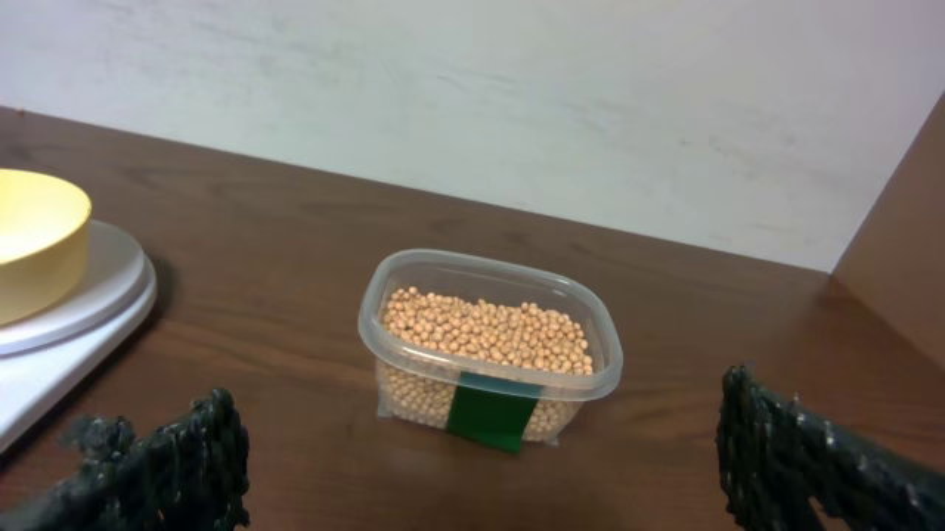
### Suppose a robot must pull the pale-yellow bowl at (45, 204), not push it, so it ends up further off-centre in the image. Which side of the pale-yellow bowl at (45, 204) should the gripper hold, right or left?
left

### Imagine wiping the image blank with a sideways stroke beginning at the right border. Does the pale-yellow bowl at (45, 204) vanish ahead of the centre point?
no

